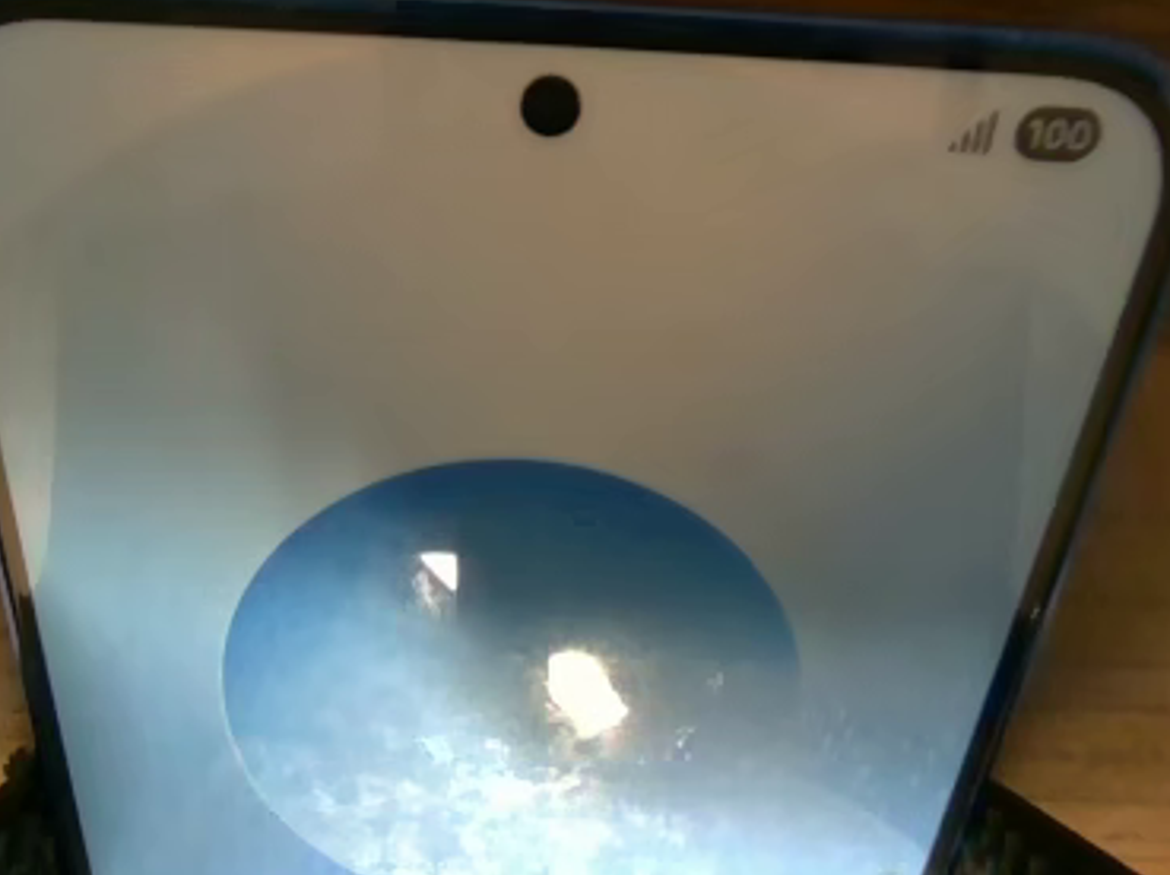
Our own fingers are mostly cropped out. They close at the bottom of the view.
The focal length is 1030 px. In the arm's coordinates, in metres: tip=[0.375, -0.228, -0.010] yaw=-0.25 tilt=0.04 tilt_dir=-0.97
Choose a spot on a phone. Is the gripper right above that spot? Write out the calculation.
Phone: at (527, 372)
Where the gripper would land: (495, 835)
Gap right in the picture ≈ 0.002 m
Gap up in the picture ≈ 0.048 m
Picture right, in the arm's axes = (cos(yaw), sin(yaw)) = (cos(-0.25), sin(-0.25)) = (0.969, -0.247)
Picture up, in the arm's axes = (-sin(yaw), cos(yaw)) = (0.247, 0.969)
Move = gap right × picture right + gap up × picture up = 0.002 × (0.969, -0.247) + 0.048 × (0.247, 0.969) = (0.014, 0.046) m
New position = tip + move = (0.375, -0.228) + (0.014, 0.046) = (0.389, -0.182) m
Distance to move = √(0.014² + 0.046²) = 0.048 m
Lined up (within 0.02 m)? 0.048 ≥ 0.02, so no
